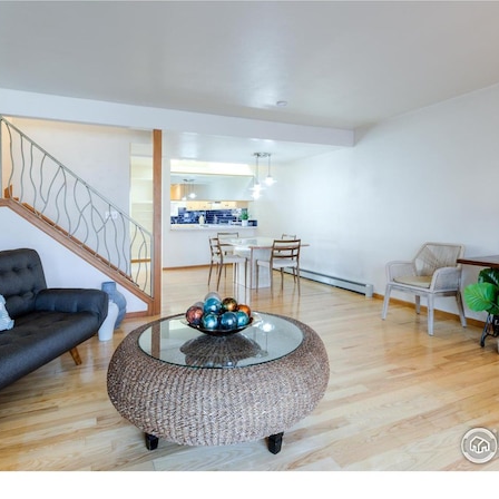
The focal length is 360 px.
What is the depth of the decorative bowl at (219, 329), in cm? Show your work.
Edge pixels: (181, 322), (254, 322)
Physical size ≈ 38.6 cm
Size in pixels = 254 - 181 = 73 px
Depth = focal length * physical size / size in pixels = 360 * 38.6 / 73 = 190.4 cm
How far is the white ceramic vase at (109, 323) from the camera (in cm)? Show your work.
Edge pixels: (115, 302), (101, 341)
Physical size ≈ 38.5 cm
Size in pixels = sqrt((115 - 101)^2 + (341 - 302)^2) = 41 px
Depth = focal length * physical size / size in pixels = 360 * 38.5 / 41 = 338.0 cm
